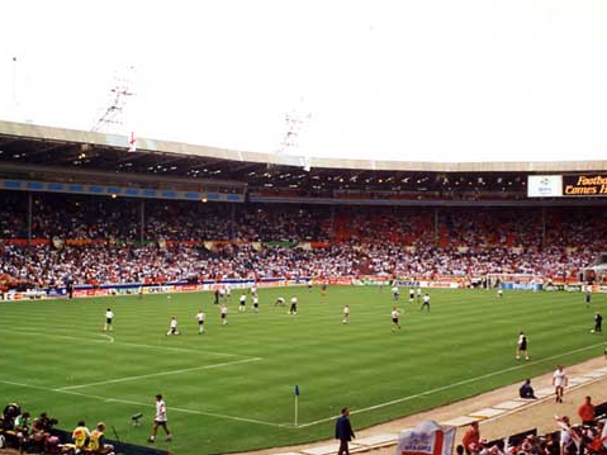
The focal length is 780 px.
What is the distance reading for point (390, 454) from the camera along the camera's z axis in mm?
20539

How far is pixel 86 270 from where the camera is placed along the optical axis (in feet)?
252

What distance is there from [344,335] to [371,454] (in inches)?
891

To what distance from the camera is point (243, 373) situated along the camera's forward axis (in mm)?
31385

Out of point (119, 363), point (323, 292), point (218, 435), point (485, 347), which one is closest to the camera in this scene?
point (218, 435)

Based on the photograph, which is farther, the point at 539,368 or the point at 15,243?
the point at 15,243

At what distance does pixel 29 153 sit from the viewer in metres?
74.7

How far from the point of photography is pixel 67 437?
816 inches

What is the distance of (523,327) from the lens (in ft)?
159

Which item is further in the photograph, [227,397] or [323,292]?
[323,292]

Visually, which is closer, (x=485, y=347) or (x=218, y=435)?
(x=218, y=435)

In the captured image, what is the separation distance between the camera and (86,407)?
992 inches

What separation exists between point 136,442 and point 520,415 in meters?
12.1

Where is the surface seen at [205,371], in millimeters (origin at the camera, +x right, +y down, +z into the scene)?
(-3967, 5873, 31684)

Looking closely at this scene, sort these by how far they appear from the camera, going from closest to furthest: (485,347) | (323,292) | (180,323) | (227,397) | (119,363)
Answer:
(227,397)
(119,363)
(485,347)
(180,323)
(323,292)

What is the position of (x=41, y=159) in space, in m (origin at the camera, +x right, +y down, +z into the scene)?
(-26.38, -6.88, 77.80)

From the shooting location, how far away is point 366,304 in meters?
63.7

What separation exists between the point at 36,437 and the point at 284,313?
3532 cm

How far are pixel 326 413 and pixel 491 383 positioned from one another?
8.56 meters

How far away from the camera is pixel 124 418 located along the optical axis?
24056mm

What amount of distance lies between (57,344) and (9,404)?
15.3 m

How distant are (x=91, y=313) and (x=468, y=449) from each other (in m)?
41.5

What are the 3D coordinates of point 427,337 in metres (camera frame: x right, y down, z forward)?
(6.76, 6.01, 42.95)
